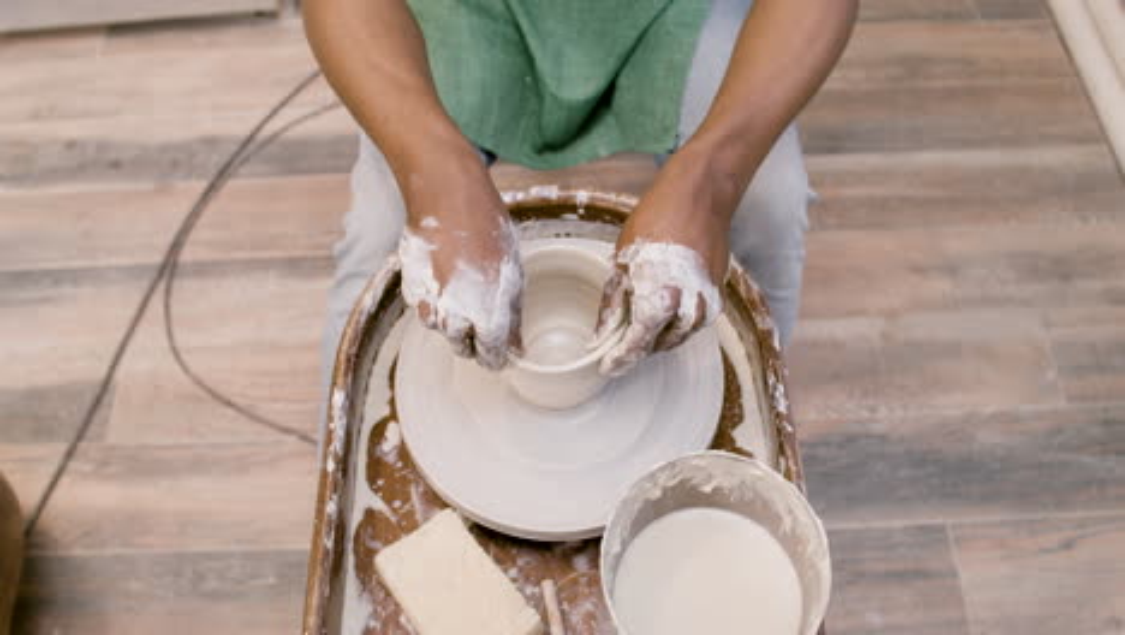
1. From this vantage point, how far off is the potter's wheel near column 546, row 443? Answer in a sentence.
It's 113 cm away.
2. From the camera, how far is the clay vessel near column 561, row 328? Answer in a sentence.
The camera is 119 cm from the clay vessel near column 561, row 328.
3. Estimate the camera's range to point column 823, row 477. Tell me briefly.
169 cm.
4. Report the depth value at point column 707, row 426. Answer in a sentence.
I'd say 114 cm.
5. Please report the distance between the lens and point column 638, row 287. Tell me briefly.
106 cm or so.
